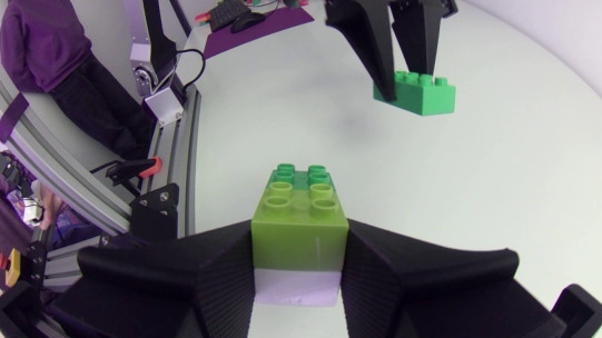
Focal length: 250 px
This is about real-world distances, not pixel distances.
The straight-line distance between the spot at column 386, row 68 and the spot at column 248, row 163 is 9.7 inches.
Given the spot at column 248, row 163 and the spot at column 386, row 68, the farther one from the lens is the spot at column 248, row 163.
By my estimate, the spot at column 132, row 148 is 46.4 inches from the camera.
